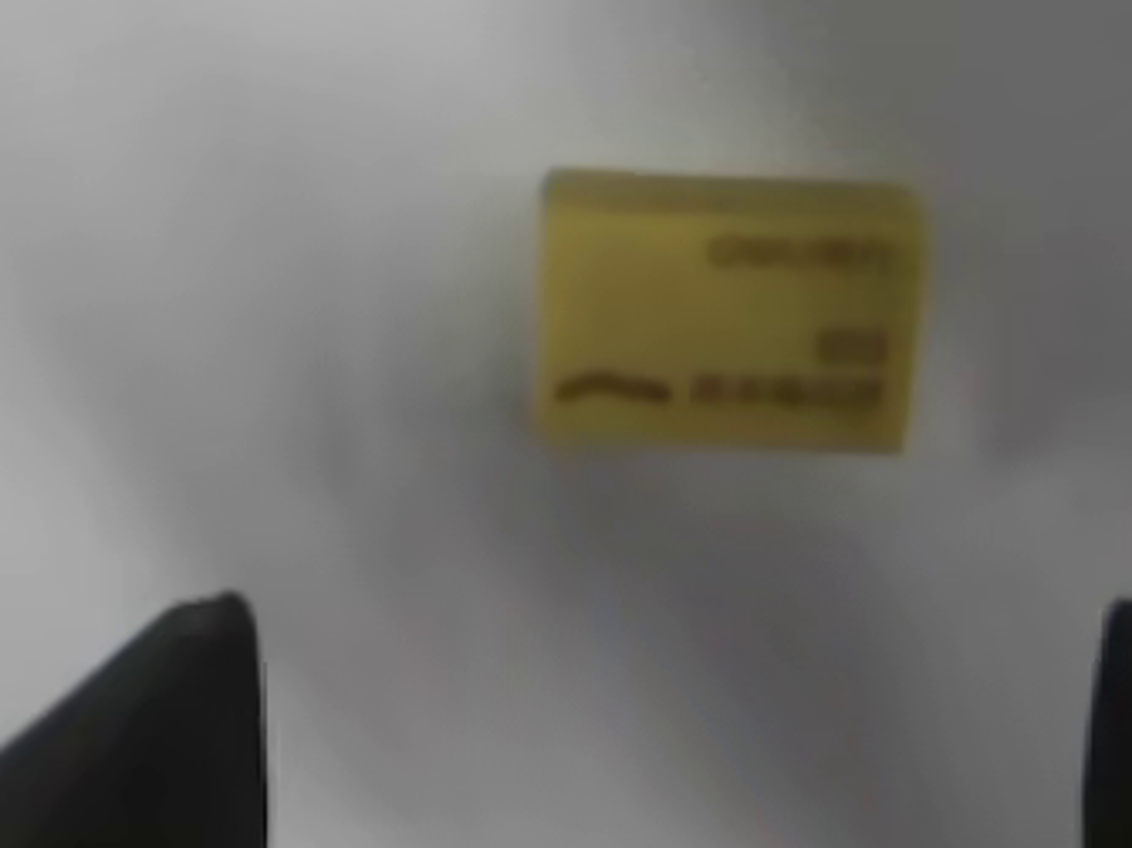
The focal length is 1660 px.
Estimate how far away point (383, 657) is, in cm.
16.0
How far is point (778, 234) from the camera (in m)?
0.137
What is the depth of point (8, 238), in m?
0.145
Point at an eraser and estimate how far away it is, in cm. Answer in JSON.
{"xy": [714, 312], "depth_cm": 13.7}
